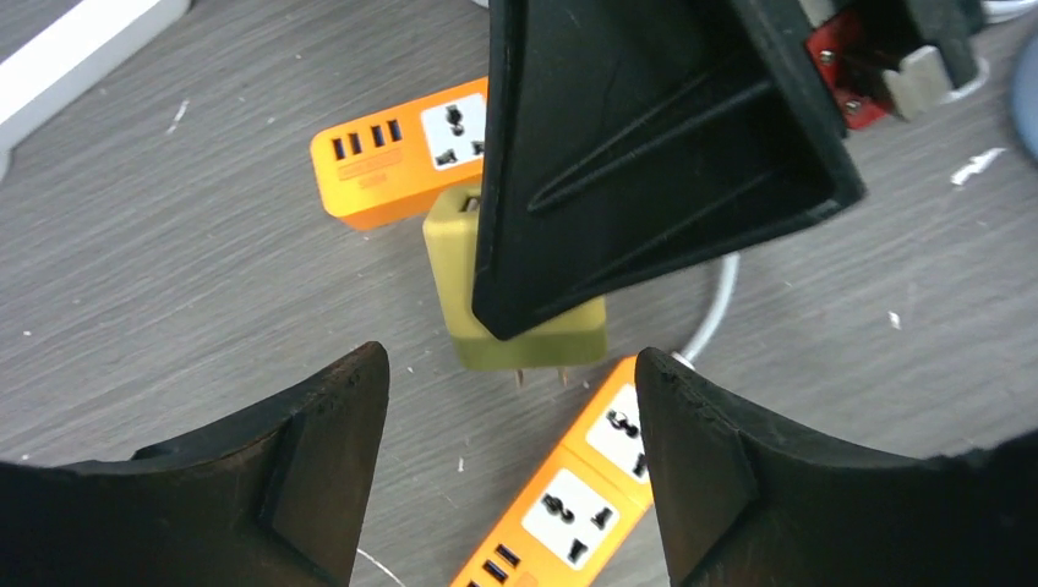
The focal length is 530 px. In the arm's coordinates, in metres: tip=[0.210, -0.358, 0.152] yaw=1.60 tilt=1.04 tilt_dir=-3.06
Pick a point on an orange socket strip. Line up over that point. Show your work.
Orange socket strip: at (567, 522)
Spot straight below the gripper: (510, 360)
Error right in the image ≈ 0.016 m
Error up in the image ≈ -0.068 m
Image right, in the arm's axes = (cos(yaw), sin(yaw)) = (cos(1.60), sin(1.60)) = (-0.029, 1.000)
Image up, in the arm's axes = (-sin(yaw), cos(yaw)) = (-1.000, -0.029)
Move = error right × image right + error up × image up = 0.016 × (-0.029, 1.000) + (-0.068) × (-1.000, -0.029) = (0.068, 0.018) m
Goal = tip + move = (0.210, -0.358) + (0.068, 0.018) = (0.278, -0.340) m
Distance to move = √(0.068² + 0.018²) = 0.070 m
Already lined up (within 0.02 m)? 0.070 ≥ 0.02, so no
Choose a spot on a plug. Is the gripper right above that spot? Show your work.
Plug: at (563, 343)
Spot straight below the gripper: (510, 360)
Error right in the image ≈ 0.015 m
Error up in the image ≈ 0.004 m
Image right, in the arm's axes = (cos(yaw), sin(yaw)) = (cos(1.60), sin(1.60)) = (-0.029, 1.000)
Image up, in the arm's axes = (-sin(yaw), cos(yaw)) = (-1.000, -0.029)
Move = error right × image right + error up × image up = 0.015 × (-0.029, 1.000) + 0.004 × (-1.000, -0.029) = (-0.004, 0.015) m
Goal = tip + move = (0.210, -0.358) + (-0.004, 0.015) = (0.206, -0.343) m
Distance to move = √((-0.004)² + 0.015²) = 0.016 m
Lined up (within 0.02 m)? 0.016 < 0.02, so yes
